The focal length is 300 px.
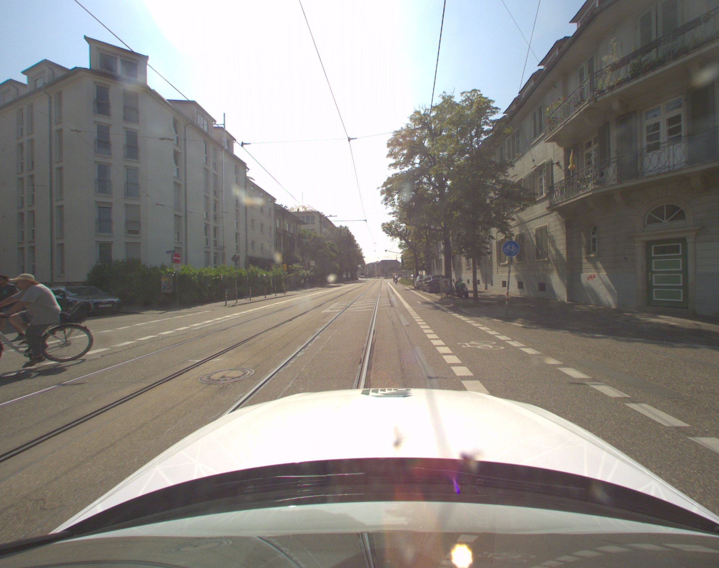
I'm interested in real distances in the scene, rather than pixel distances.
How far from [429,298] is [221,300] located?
14351 mm

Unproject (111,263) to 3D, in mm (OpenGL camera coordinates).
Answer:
(-17068, 1407, -22481)

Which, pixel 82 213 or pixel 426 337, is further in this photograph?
pixel 82 213

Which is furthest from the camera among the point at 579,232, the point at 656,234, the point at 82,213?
the point at 82,213

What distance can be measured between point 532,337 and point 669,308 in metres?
6.34

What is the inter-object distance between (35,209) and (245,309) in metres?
21.5

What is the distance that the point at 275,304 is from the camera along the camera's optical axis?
60.7 feet

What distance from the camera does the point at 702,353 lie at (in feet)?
18.6

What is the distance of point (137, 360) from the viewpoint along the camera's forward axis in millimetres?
6405

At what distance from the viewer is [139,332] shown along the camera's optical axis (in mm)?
9962

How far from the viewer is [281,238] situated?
174ft

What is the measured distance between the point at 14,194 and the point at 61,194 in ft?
21.5

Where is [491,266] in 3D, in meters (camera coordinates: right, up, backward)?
(10.84, 1.45, -24.08)

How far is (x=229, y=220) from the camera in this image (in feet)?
116

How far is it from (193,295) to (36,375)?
13349 mm

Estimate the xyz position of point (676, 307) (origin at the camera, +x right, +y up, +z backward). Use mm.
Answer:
(10679, -788, -9468)

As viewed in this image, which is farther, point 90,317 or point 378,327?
point 378,327

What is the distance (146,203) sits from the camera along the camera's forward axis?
23298 millimetres

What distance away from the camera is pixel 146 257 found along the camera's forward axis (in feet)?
76.7

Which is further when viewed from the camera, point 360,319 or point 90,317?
point 360,319

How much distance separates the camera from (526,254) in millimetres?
17492

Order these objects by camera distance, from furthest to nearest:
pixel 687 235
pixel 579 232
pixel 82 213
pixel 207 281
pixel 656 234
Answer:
1. pixel 82 213
2. pixel 207 281
3. pixel 579 232
4. pixel 656 234
5. pixel 687 235

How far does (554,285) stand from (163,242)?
1076 inches
